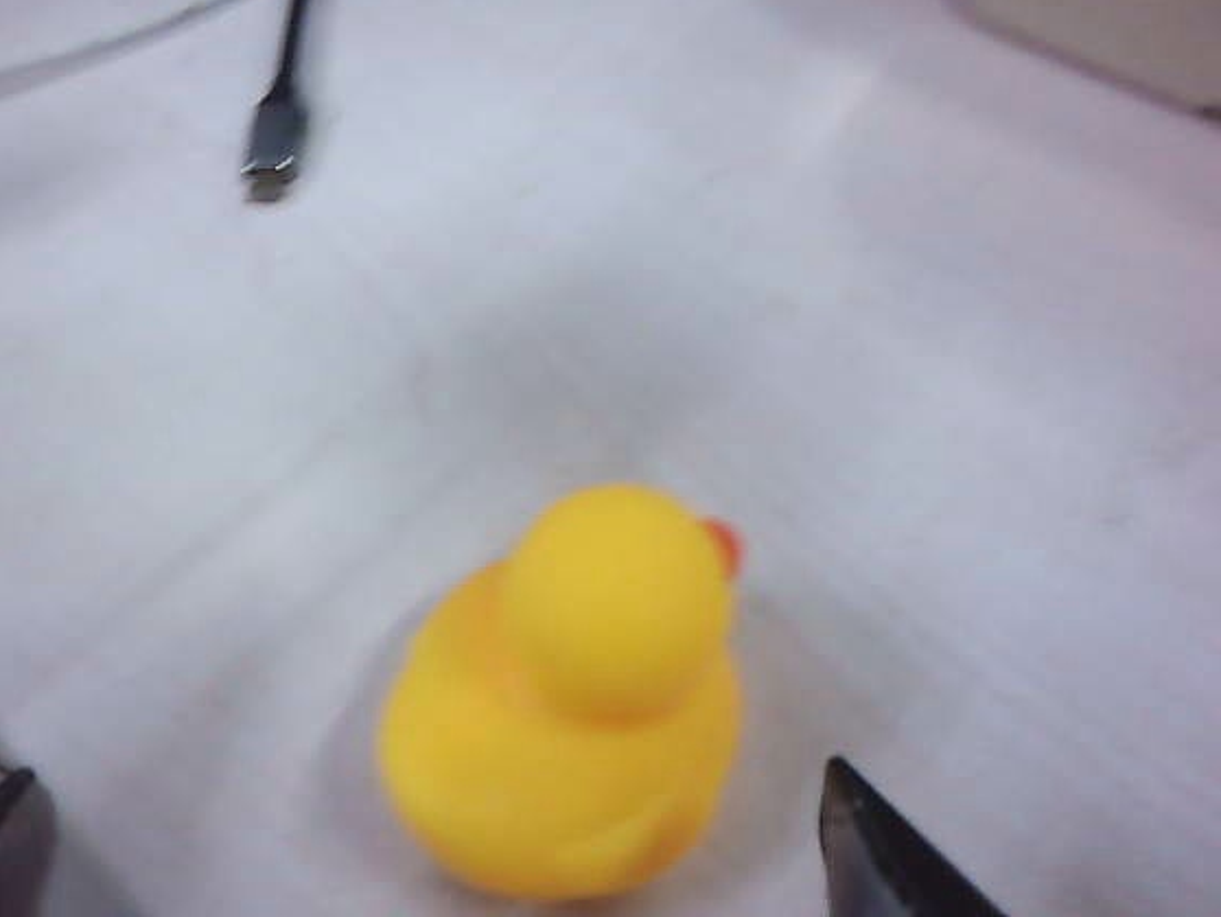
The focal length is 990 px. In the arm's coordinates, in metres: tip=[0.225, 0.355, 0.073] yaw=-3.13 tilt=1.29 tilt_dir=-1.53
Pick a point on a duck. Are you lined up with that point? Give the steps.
Duck: at (556, 740)
Where the gripper would land if it went straight down: (474, 864)
Offset right in the image ≈ 0.010 m
Offset up in the image ≈ 0.012 m
Image right, in the arm's axes = (cos(yaw), sin(yaw)) = (cos(-3.13), sin(-3.13)) = (-1.000, -0.012)
Image up, in the arm's axes = (-sin(yaw), cos(yaw)) = (0.012, -1.000)
Move = offset right × image right + offset up × image up = 0.010 × (-1.000, -0.012) + 0.012 × (0.012, -1.000) = (-0.010, -0.012) m
Target = tip + move = (0.225, 0.355) + (-0.010, -0.012) = (0.215, 0.343) m
Length of the move = √((-0.010)² + (-0.012)²) = 0.016 m
Lined up (within 0.02 m)? 0.016 < 0.02, so yes
